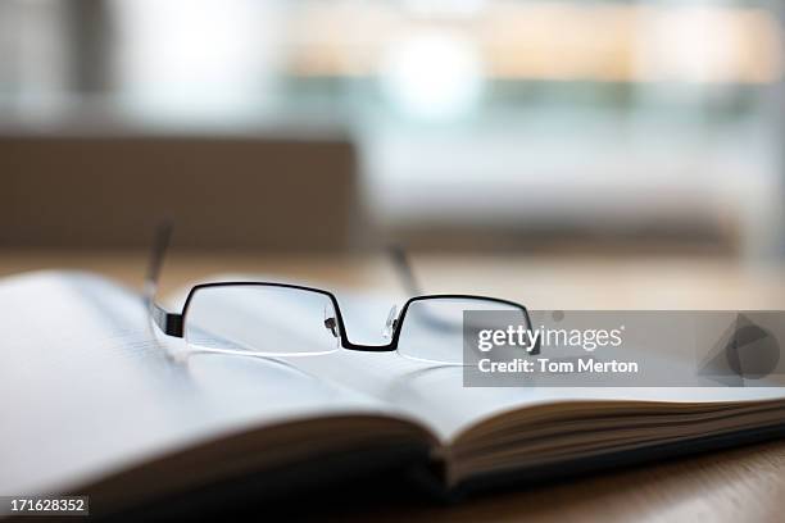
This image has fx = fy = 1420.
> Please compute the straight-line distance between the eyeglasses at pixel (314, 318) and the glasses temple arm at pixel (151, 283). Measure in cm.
About 13 cm.
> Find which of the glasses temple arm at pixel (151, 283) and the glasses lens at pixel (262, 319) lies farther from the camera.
The glasses temple arm.
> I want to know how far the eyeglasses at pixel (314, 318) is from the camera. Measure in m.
About 0.48 m.
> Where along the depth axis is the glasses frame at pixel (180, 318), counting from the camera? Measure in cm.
About 44 cm.
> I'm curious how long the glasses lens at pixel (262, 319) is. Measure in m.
About 0.05 m.
